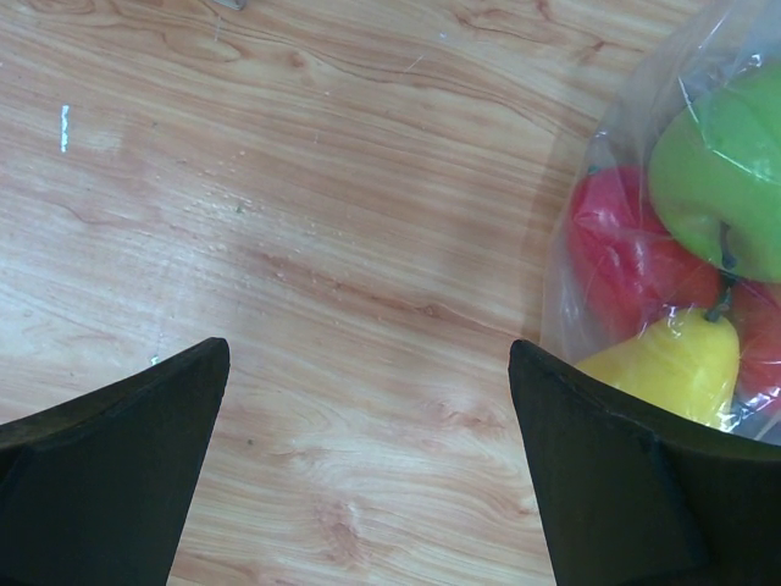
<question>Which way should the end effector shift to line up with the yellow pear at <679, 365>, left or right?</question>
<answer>right</answer>
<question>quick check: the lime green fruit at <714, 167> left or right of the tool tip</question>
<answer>right</answer>
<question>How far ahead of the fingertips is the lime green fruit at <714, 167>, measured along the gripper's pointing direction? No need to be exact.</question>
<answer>~0.05 metres</answer>
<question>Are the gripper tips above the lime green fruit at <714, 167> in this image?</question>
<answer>no</answer>
